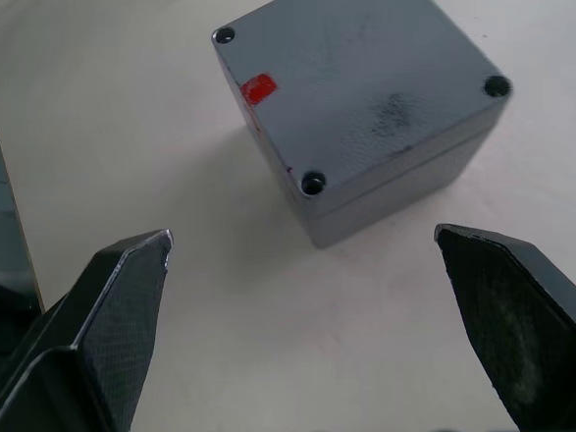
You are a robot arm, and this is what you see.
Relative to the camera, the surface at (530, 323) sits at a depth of 6.7cm.
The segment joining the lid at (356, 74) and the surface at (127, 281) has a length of 8.7cm.
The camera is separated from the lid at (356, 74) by 11.6cm.
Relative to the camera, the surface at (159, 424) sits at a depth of 14.1cm.
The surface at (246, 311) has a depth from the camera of 15.1cm.
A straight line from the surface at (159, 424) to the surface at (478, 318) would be 12.0cm long.
